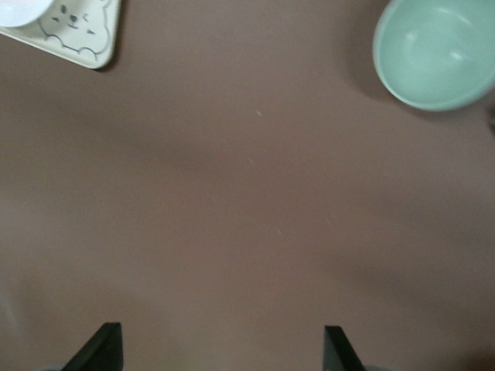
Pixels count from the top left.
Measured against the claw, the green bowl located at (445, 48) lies right.
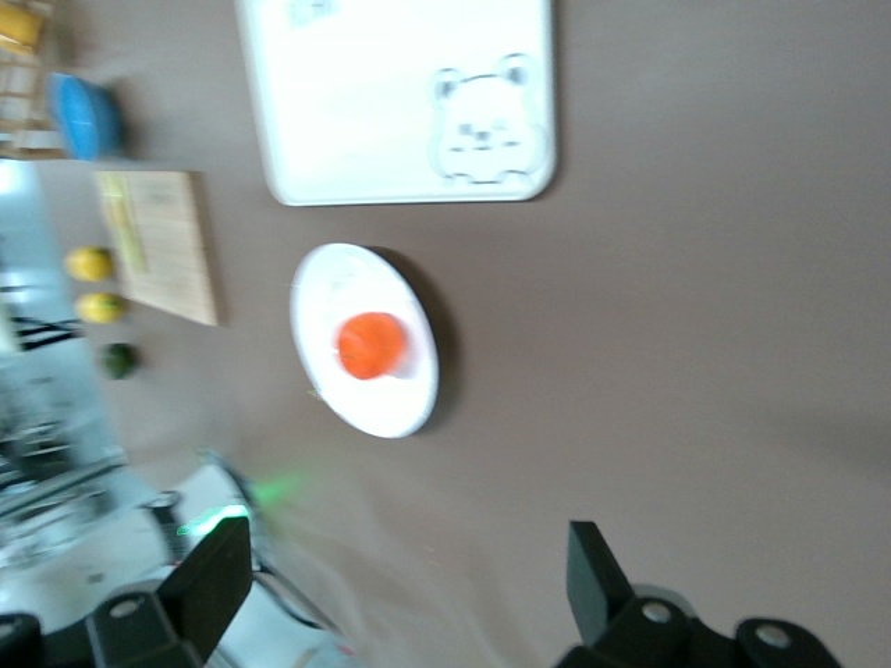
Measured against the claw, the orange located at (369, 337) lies left.
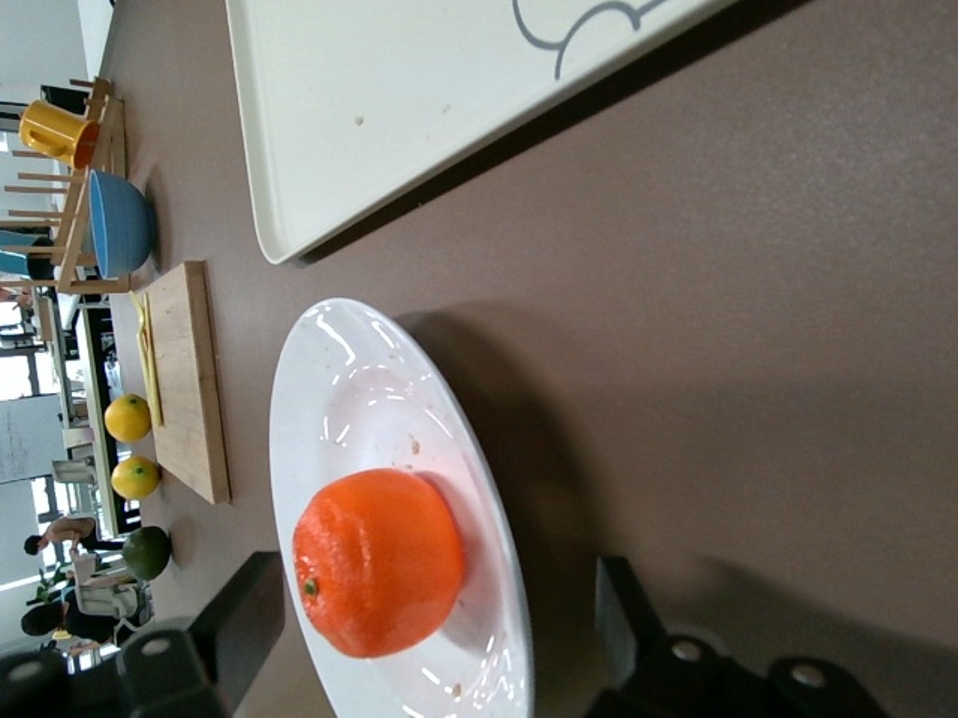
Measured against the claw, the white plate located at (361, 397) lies left.
